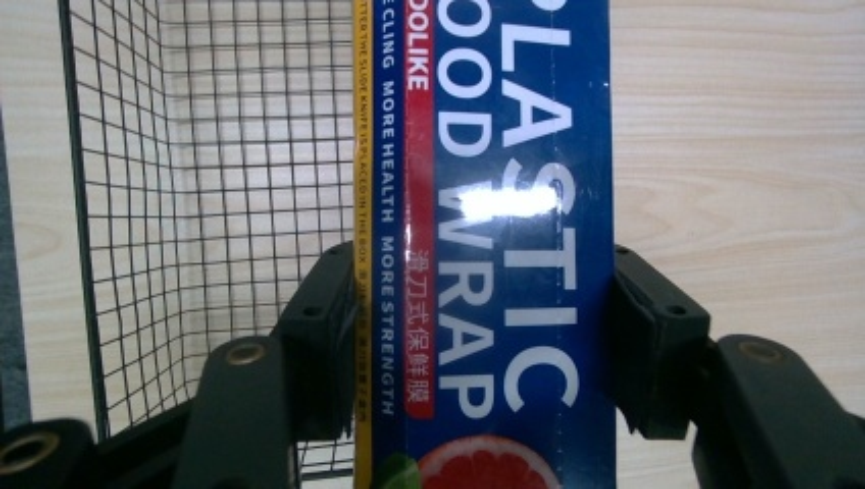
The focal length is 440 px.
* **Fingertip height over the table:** 5.6 inches
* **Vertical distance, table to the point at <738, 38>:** 0.0 inches
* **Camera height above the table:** 10.0 inches
